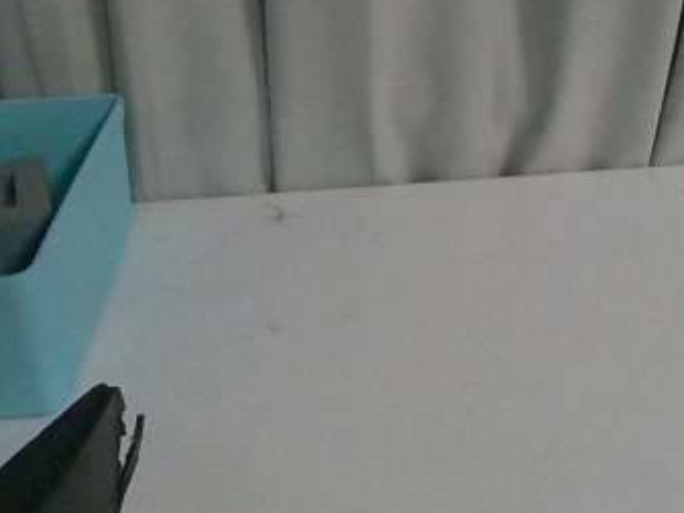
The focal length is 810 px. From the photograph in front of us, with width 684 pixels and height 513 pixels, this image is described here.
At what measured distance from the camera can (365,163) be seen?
2.168 feet

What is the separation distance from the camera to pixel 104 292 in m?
0.551

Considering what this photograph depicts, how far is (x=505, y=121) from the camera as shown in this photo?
2.174 feet

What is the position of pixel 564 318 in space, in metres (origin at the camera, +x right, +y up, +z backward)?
(0.145, -0.040, -0.527)

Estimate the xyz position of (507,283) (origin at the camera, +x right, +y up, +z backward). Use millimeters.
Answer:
(114, -18, -556)

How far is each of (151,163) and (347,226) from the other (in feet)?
0.532

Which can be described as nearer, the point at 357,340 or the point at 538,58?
the point at 357,340

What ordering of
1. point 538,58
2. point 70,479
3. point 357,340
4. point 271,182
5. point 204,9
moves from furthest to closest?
point 271,182 → point 538,58 → point 204,9 → point 357,340 → point 70,479

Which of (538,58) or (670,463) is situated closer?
(670,463)

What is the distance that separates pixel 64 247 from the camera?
0.458 meters

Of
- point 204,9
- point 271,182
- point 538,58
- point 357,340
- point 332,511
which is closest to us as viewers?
point 332,511

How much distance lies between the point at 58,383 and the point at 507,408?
0.831 feet

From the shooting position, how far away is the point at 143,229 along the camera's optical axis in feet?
2.055

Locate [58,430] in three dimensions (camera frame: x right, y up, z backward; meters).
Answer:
(-0.031, -0.019, -0.090)

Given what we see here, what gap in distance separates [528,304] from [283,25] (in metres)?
0.264

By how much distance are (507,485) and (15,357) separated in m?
0.267

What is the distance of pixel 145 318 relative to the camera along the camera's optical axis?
539 millimetres

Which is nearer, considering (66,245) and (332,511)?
(332,511)

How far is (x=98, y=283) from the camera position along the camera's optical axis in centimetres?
53.3

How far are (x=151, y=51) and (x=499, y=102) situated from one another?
10.85 inches

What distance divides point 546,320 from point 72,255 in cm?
29.7

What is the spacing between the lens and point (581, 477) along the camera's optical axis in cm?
42.2

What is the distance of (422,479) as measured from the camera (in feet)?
1.391
